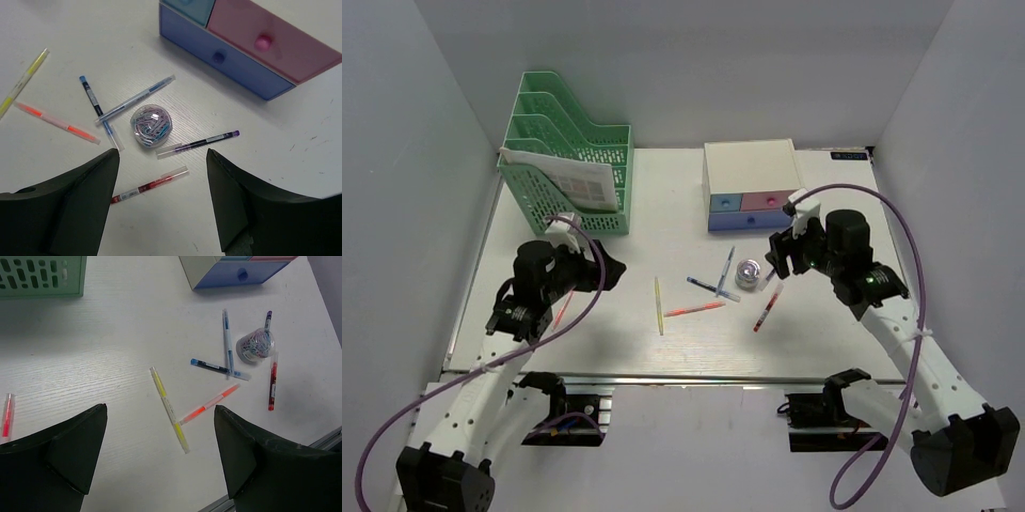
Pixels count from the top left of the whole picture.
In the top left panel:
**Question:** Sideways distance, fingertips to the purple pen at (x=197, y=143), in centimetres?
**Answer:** Around 4.9 centimetres to the right.

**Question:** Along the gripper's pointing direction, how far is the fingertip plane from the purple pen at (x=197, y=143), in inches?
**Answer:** Around 4.7 inches to go.

